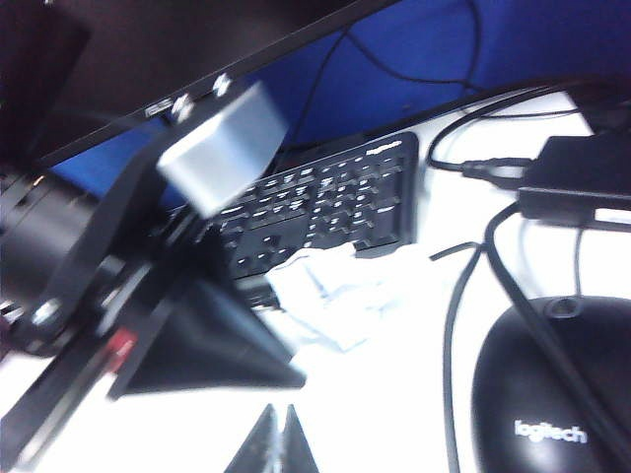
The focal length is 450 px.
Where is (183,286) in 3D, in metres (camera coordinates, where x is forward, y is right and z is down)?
(0.179, -0.055, 0.020)

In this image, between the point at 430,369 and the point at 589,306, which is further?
the point at 430,369

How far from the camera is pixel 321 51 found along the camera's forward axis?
0.459m

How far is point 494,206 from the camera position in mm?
300

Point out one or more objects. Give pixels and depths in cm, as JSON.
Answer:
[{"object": "black mouse", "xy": [552, 395], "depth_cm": 14.8}, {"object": "crumpled paper ball", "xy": [335, 288], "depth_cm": 23.7}]

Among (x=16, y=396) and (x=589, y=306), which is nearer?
(x=589, y=306)

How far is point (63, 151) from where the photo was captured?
0.431 meters

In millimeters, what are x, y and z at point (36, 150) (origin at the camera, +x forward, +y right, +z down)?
(438, -276, -83)

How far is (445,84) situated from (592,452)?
0.398 metres

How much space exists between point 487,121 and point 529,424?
316 mm

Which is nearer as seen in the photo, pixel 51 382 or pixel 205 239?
pixel 51 382

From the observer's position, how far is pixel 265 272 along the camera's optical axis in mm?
325

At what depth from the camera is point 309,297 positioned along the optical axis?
245mm

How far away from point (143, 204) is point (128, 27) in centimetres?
24.4

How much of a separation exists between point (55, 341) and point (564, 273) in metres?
0.231

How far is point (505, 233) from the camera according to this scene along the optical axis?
10.86 inches

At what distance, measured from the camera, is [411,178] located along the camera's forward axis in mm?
334

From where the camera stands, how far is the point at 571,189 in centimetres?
23.8
